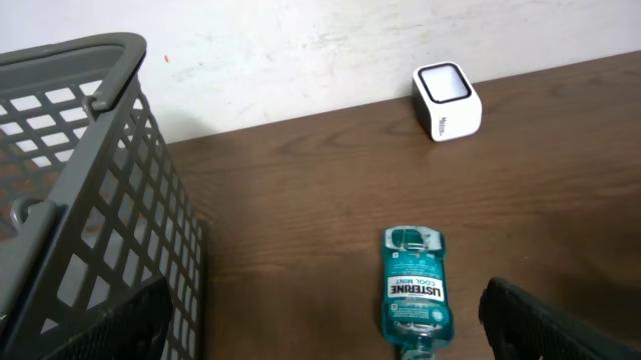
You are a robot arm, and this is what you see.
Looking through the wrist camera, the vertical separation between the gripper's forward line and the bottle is 19.0 cm down.
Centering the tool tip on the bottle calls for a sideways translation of 9.3 cm to the right.
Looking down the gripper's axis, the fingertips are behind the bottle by 15.8 cm.
